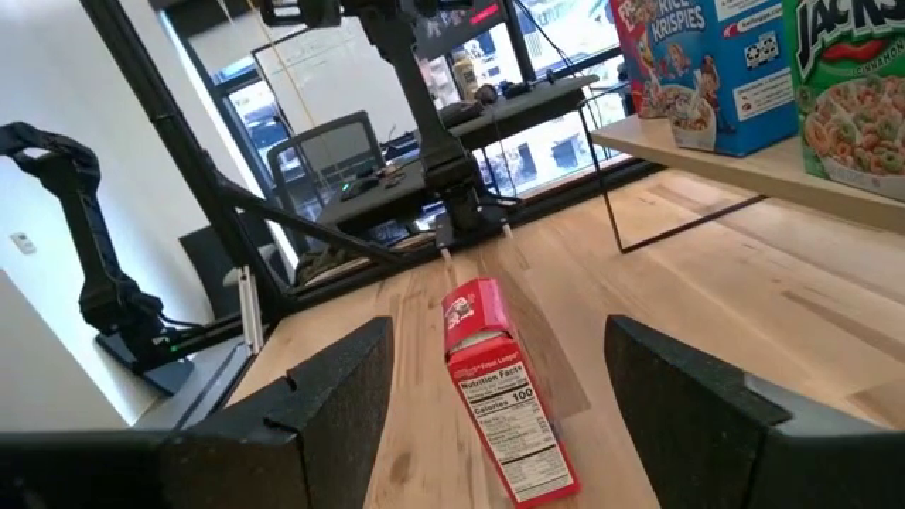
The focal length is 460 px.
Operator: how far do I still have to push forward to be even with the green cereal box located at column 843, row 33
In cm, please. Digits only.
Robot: 9
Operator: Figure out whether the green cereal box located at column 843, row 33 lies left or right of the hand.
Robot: right
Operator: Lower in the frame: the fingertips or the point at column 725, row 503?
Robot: The point at column 725, row 503
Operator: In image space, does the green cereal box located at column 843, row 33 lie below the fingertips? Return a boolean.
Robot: False
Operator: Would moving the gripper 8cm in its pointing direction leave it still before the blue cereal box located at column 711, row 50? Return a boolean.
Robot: True
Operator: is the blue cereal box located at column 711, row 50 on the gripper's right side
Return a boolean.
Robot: True
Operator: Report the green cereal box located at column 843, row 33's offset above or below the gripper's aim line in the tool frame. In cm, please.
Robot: up by 7
